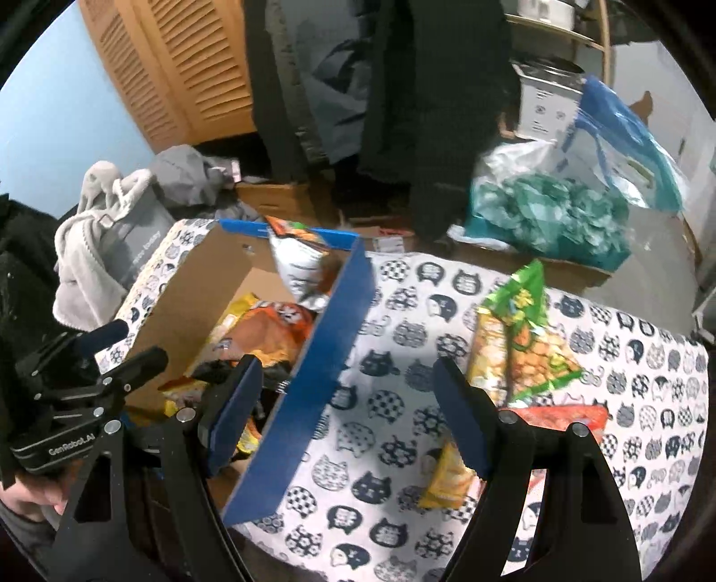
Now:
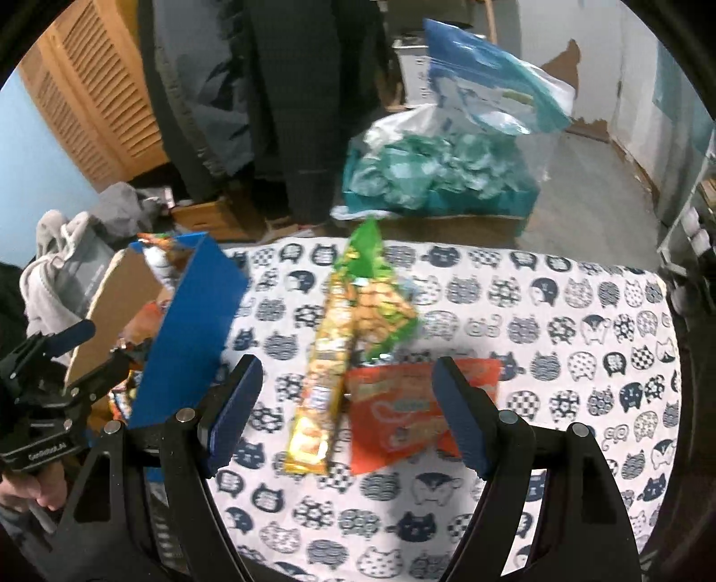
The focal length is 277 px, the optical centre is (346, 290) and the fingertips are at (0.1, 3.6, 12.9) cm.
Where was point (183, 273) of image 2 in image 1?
[336, 281]
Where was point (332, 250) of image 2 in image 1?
[475, 279]
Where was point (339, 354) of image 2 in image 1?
[492, 393]
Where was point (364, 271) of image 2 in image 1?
[535, 318]
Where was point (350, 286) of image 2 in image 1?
[528, 333]
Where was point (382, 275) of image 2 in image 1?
[545, 323]
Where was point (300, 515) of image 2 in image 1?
[421, 547]
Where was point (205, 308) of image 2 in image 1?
[338, 320]
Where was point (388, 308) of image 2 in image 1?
[558, 359]
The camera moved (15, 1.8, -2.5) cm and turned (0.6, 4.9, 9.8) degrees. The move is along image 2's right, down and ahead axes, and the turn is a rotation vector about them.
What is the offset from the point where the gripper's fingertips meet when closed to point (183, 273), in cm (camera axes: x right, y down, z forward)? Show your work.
Match in image 1: (336, 281)
Lens distortion: too large to triangulate
Depth by eye ≈ 26.9 cm
Right of the camera ≈ -18.1 cm
Down from the camera ≈ -1.8 cm
Offset = (right, down, depth) - fingertips = (-18.1, -1.8, 26.9) - (0.1, 3.6, 12.9) = (-18.2, -5.4, 14.0) cm
Would the fingertips close on that exact spot? no
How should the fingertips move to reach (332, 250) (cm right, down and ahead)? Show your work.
Match in image 1: (475, 279)
Lens distortion: too large to triangulate
Depth by eye ≈ 36.3 cm
Right of the camera = (x - centre x) · depth / focal length = (332 - 346) · 36.3 / 277 = -1.8 cm
Down from the camera = (y - centre y) · depth / focal length = (250 - 290) · 36.3 / 277 = -5.2 cm
Offset = (right, down, depth) - fingertips = (-1.8, -5.2, 36.3) - (0.1, 3.6, 12.9) = (-1.9, -8.8, 23.4) cm
Would the fingertips close on that exact spot? no
